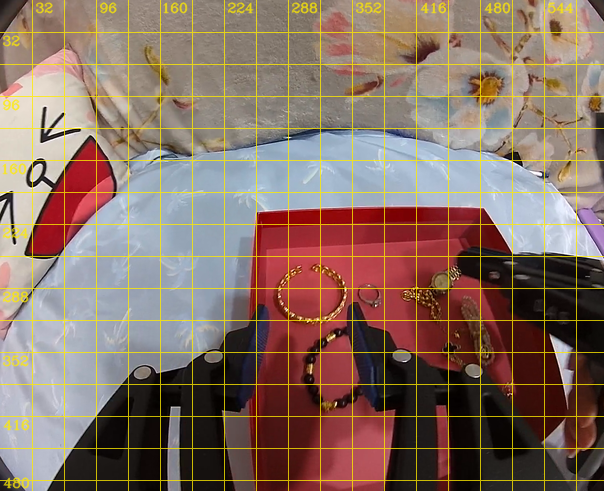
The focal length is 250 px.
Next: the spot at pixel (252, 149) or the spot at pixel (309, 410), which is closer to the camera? The spot at pixel (309, 410).
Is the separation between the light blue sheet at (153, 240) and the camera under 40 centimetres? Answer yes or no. Yes.
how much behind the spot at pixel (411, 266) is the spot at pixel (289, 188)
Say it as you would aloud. Five centimetres.
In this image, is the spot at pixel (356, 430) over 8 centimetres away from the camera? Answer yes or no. Yes.
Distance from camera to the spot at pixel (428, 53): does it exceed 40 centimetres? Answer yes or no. No.
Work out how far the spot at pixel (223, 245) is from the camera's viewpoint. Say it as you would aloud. Twenty-four centimetres.
